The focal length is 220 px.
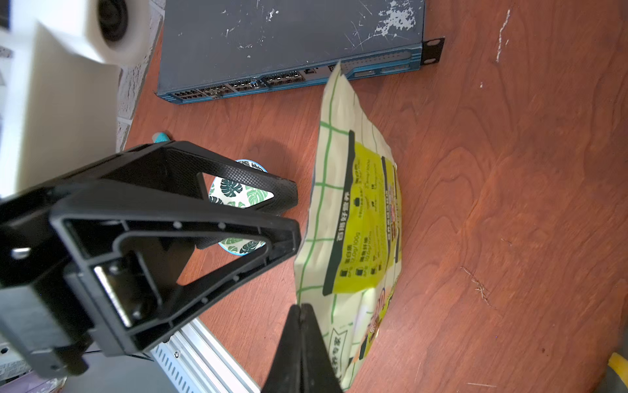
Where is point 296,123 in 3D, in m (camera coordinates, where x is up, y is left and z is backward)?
(0.099, 0.012, -0.339)

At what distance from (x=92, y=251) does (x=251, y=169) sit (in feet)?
0.27

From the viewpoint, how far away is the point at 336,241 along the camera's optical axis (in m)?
0.11

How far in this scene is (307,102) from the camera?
33.2 centimetres

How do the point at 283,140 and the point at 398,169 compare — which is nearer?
the point at 398,169

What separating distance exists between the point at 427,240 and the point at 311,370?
0.792ft

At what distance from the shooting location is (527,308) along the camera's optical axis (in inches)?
8.55

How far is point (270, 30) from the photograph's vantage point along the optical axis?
31.6cm

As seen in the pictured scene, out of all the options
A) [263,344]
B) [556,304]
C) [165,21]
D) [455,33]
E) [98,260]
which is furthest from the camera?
[165,21]

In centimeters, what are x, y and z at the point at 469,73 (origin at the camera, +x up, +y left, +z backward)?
(12.6, -18.8, -25.0)

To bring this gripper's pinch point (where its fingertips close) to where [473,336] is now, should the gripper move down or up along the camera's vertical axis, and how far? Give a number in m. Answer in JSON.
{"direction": "down", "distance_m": 0.091}

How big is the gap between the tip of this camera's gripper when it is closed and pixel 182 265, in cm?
7.5

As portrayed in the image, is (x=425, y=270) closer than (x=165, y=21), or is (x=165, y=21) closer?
(x=425, y=270)

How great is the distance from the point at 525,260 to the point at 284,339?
0.892 ft

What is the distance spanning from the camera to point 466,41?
0.829ft

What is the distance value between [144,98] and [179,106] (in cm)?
13.3

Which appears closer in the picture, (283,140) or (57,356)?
(57,356)

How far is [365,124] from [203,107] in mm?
390

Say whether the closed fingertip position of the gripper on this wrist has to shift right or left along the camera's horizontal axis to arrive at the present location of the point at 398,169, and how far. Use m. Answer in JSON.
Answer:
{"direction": "right", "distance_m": 0.118}

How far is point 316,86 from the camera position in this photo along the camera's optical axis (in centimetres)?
32.8

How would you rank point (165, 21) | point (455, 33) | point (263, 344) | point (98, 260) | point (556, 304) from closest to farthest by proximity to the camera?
point (98, 260) < point (556, 304) < point (455, 33) < point (263, 344) < point (165, 21)

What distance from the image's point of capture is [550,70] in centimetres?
22.1

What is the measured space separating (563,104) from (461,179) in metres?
0.11

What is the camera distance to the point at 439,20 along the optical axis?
265 millimetres

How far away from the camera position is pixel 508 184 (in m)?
0.23

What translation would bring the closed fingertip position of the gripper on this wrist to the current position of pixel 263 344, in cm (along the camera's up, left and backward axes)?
(-16.6, 6.3, -24.3)

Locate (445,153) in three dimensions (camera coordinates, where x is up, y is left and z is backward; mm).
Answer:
(43, -164, -254)
